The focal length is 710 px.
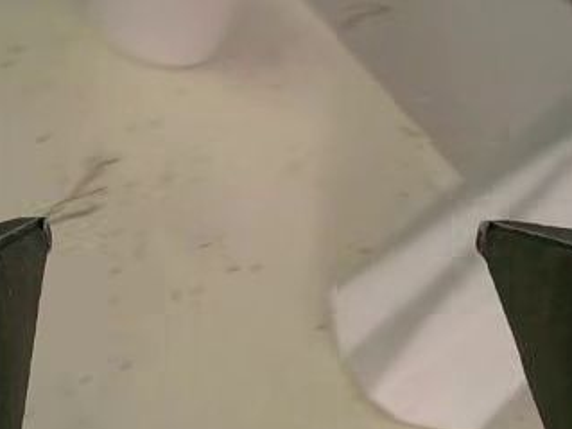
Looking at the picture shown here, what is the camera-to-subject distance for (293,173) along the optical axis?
0.337 m

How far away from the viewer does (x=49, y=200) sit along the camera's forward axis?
0.871 feet

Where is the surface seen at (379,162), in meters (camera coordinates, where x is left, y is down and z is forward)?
(-0.047, -0.027, 0.370)

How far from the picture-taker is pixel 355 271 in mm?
275

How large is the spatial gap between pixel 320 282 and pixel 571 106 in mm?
127

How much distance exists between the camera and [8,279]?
83 millimetres

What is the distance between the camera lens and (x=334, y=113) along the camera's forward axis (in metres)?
0.379

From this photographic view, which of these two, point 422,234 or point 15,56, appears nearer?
point 422,234

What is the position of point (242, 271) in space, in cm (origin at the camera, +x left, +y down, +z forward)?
(1.8, 2.3, 28.6)

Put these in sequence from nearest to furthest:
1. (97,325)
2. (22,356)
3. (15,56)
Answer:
1. (22,356)
2. (97,325)
3. (15,56)

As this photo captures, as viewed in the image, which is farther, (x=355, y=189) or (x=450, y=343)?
(x=355, y=189)

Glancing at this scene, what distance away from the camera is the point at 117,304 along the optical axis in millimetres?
252

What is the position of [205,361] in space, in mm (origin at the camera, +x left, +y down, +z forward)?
(29, 52, 254)

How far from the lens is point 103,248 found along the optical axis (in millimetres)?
263

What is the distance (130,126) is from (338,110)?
0.123 m

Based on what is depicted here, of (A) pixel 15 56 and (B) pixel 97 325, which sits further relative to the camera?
(A) pixel 15 56

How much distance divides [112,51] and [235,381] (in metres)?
0.172

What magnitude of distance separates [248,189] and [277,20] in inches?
5.49

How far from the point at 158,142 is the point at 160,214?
0.132 ft

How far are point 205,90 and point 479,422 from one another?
0.191m

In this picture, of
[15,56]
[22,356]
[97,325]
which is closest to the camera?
[22,356]

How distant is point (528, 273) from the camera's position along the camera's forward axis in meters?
0.098

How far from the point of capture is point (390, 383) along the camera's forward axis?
0.863 feet
